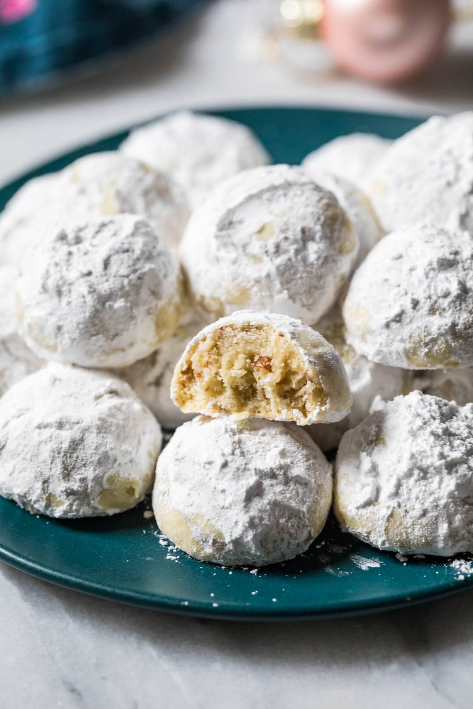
How long do you think the snowball cookie seen at (261, 372) is (millimeters)? Format: JSON
Answer: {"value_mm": 36}
Estimate how far from the lens the snowball cookie seen at (261, 372) is. Give it in millimeters. Format: JSON
Answer: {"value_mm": 255}
